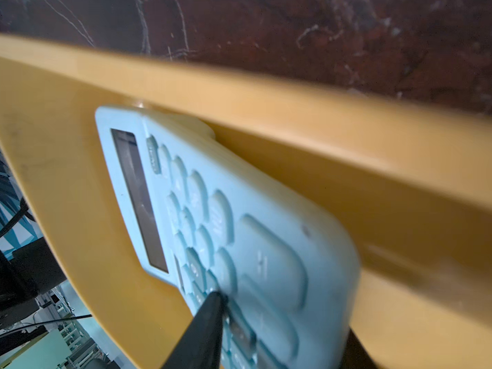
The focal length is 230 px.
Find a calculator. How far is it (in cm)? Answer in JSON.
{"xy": [226, 232], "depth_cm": 7.5}
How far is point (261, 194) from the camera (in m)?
0.07
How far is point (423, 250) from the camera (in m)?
0.08
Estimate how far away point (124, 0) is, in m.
0.13
